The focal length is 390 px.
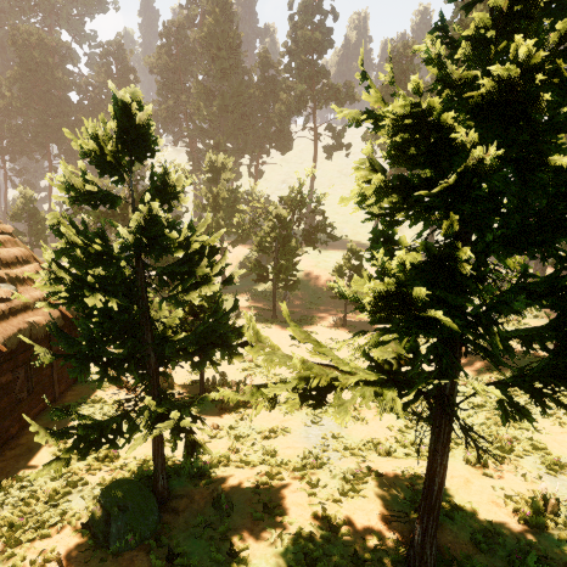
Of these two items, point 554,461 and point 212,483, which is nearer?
point 212,483

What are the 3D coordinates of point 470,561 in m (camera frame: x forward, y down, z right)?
(7.48, 5.55, 3.71)

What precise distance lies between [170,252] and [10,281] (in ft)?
27.1

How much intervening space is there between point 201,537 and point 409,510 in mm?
4800

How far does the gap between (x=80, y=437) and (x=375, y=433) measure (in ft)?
32.7

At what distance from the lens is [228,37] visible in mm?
54106

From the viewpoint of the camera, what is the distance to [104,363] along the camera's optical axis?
7322mm

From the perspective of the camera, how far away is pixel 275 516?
8.47m

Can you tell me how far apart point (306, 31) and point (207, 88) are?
47.5ft

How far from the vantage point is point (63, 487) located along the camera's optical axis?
9469 mm

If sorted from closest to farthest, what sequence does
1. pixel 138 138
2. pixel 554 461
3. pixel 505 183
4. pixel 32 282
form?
1. pixel 505 183
2. pixel 138 138
3. pixel 554 461
4. pixel 32 282

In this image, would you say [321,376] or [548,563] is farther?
[548,563]

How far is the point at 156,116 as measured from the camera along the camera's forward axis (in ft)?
201

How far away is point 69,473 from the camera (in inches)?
393

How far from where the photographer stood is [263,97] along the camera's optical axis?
5505cm

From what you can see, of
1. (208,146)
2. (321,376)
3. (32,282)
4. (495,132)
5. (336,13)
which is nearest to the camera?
(495,132)

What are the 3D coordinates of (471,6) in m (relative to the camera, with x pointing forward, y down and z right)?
(6.19, -3.96, 2.69)

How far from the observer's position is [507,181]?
5.53m

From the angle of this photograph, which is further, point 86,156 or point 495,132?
point 86,156

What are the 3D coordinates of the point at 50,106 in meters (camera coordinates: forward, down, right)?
(57.73, -25.62, -34.19)

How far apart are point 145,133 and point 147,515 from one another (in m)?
8.04

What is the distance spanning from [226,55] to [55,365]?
52.0 meters

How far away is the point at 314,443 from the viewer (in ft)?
41.8
